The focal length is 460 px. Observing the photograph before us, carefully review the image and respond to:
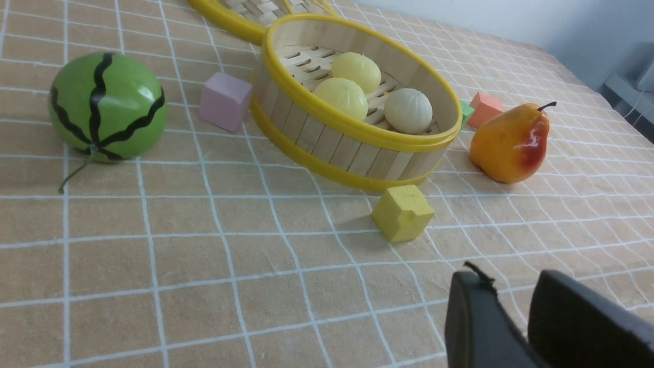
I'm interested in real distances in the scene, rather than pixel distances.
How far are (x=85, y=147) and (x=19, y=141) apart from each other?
0.189 ft

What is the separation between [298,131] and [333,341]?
0.191 m

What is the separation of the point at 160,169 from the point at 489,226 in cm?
32.3

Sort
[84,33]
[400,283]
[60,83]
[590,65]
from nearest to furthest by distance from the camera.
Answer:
[60,83]
[400,283]
[84,33]
[590,65]

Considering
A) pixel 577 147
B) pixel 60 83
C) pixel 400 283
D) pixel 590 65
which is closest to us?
pixel 60 83

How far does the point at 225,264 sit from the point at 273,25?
0.866 ft

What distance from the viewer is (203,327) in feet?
0.929

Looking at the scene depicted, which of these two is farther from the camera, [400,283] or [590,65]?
[590,65]

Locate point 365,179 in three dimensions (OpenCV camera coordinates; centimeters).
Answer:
(3.4, -0.9, 43.2)

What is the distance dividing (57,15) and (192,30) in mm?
135

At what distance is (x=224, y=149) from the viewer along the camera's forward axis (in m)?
0.405

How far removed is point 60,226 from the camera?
293 mm

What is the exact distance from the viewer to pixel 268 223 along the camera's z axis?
364mm

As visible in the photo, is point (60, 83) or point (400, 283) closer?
point (60, 83)

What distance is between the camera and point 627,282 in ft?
1.623

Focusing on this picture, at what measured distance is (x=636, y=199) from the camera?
0.658 m

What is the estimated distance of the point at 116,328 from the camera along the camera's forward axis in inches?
10.35

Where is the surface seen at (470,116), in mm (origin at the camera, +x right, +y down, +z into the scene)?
(184, -96, 603)

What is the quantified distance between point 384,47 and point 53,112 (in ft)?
1.231

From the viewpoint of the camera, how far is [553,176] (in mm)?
612

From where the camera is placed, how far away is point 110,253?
293 millimetres

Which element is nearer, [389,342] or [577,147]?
[389,342]

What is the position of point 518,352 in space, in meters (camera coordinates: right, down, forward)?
(0.034, 0.030, 0.084)
